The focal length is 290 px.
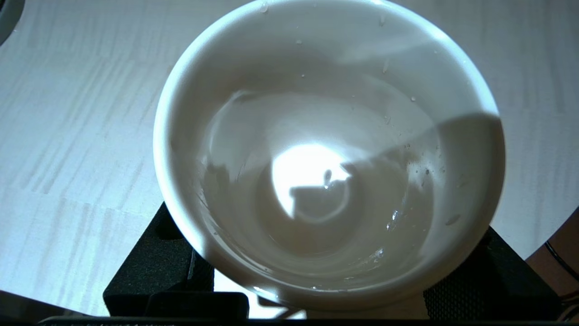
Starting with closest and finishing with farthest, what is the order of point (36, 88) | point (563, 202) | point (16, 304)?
1. point (563, 202)
2. point (16, 304)
3. point (36, 88)

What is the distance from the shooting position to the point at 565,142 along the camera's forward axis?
0.657 feet

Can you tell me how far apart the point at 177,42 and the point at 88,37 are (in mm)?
94

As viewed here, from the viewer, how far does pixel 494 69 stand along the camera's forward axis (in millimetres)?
223

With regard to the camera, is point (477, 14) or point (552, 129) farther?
point (477, 14)

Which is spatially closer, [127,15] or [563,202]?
[563,202]

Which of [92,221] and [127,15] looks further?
[127,15]

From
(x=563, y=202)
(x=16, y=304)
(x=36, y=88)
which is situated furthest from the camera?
(x=36, y=88)

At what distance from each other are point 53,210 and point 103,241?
0.056m

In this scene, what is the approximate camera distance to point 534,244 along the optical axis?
0.185 meters

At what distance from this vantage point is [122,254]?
22.3 centimetres

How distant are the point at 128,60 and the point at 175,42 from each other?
0.047m

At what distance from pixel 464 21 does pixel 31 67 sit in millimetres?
399

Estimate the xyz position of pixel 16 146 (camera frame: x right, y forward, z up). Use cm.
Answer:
(-24.7, 26.0, 1.5)

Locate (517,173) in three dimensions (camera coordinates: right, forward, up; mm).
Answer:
(158, 199, -7)

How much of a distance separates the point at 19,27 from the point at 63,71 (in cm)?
8.1

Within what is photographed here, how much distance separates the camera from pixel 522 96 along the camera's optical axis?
0.214 m

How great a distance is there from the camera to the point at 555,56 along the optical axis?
21.9 centimetres

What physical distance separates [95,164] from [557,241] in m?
0.347

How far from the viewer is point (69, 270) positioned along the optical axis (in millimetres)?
225

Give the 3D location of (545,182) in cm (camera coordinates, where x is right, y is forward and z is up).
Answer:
(17.4, 19.5, -1.3)

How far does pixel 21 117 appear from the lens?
26.7 centimetres

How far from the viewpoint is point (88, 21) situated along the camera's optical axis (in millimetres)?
287
